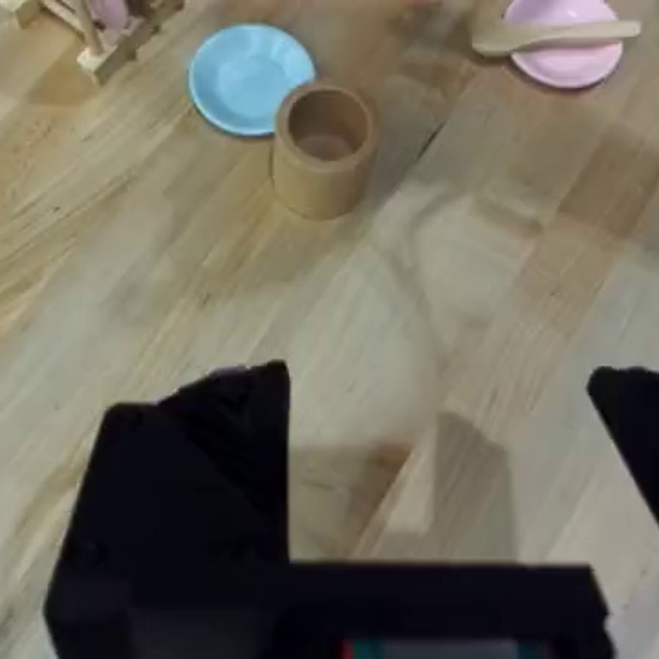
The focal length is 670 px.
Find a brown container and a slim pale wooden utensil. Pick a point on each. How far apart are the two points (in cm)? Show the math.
Brown container: at (326, 140), depth ≈ 39.8 cm
Slim pale wooden utensil: at (502, 37), depth ≈ 42.3 cm
Difference across the image ≈ 13.4 cm
Depth difference = 42.3 − 39.8 = 2.5 cm
Straight-line distance = √(difference across the image² + depth difference²) = √(13.4² + 2.5²) = 13.6 cm
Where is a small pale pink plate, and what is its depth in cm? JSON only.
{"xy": [562, 66], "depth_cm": 43.2}
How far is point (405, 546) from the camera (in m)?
0.356
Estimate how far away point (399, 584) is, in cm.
8.9
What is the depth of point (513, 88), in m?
0.434
